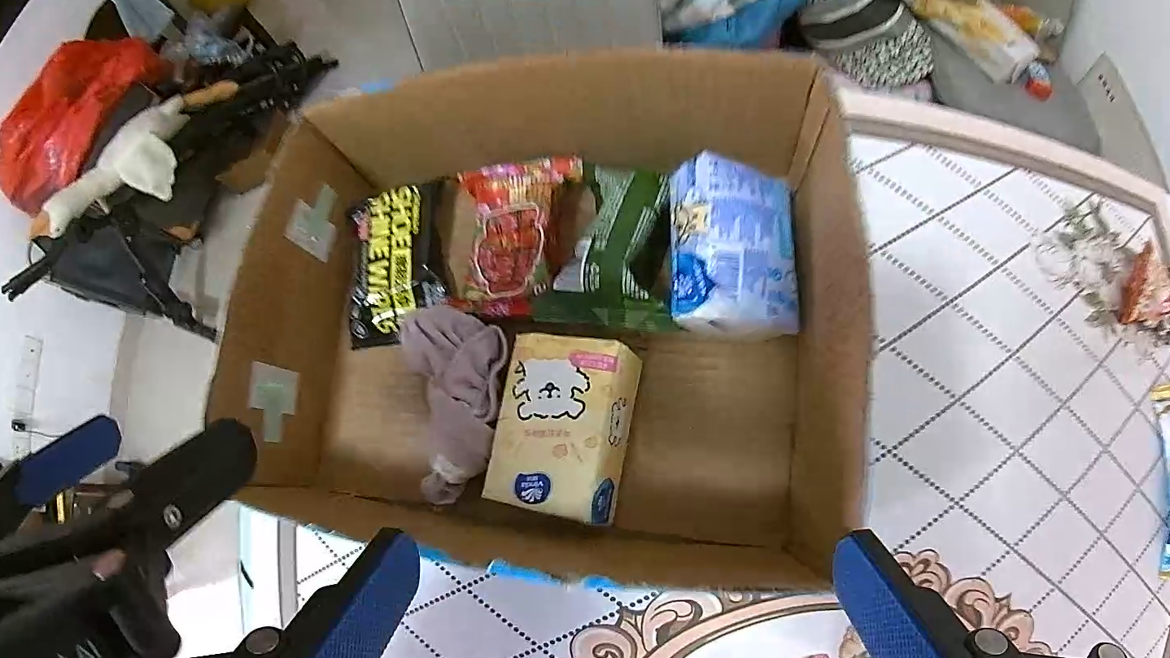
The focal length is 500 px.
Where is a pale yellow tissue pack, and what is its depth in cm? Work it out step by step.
Location: (571, 390)
Opposite edges: (546, 512), (582, 339)
Size in the image = √((582 − 546)² + (512 − 339)²) = 177 px
True size ≈ 8.8 cm
Depth = focal length × true size ÷ size in the image = 500 × 8.8 ÷ 177 = 24.9 cm
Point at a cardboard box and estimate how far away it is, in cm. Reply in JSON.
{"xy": [743, 470], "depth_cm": 27.1}
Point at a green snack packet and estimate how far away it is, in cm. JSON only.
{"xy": [603, 286], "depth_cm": 25.2}
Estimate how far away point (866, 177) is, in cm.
29.9
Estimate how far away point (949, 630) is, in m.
0.068
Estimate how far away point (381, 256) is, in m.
0.300
